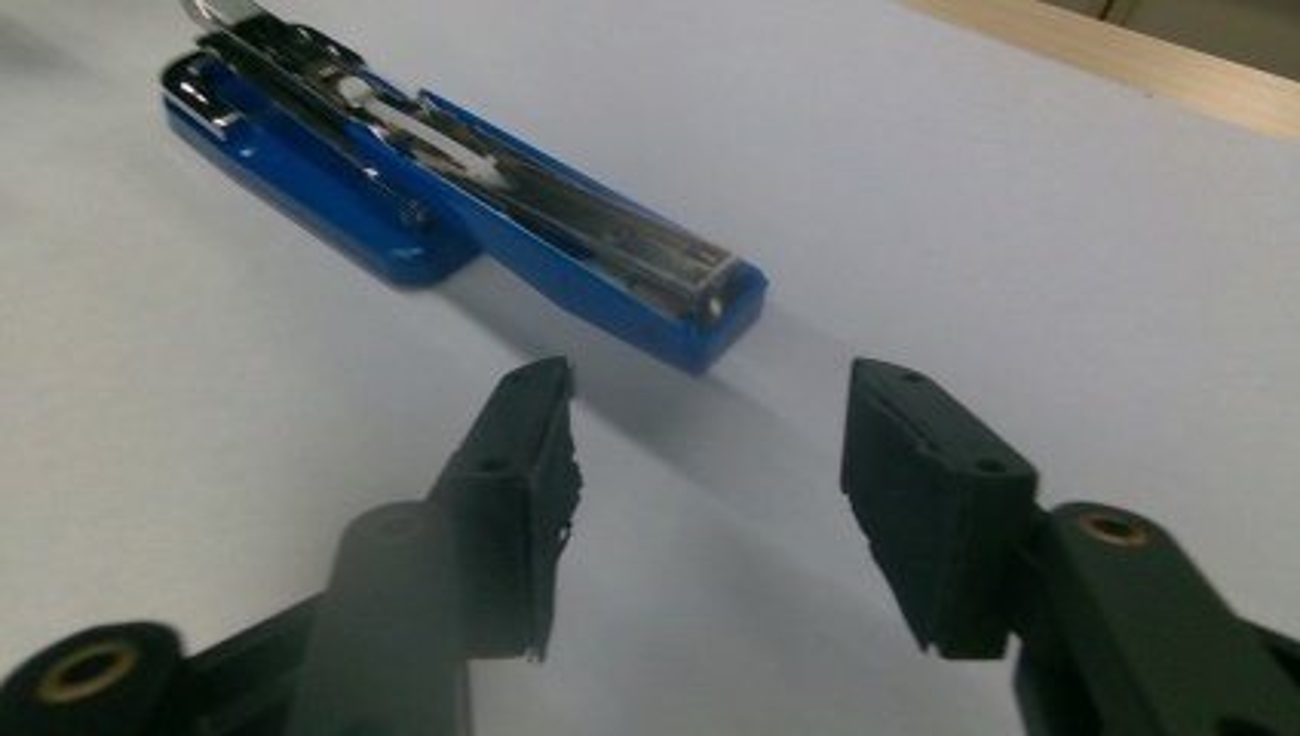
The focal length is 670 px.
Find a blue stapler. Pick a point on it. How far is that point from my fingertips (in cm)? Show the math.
Where the fingertips would meet: pixel (701, 406), depth ≈ 11.2 cm
Blue stapler: pixel (412, 182), depth ≈ 16.5 cm
Forward = object depth - fingertip depth = 16.5 - 11.2 = 5.3 cm
Right of the fingertips ≈ -6.8 cm
Down from the fingertips ≈ -5.2 cm
Distance = √(forward² + right² + down²) = √(5.3² + (-6.8)² + (-5.2)²) = 10.1 cm
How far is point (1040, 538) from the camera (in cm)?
6.7
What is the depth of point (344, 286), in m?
0.179
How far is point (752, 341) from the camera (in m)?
0.171
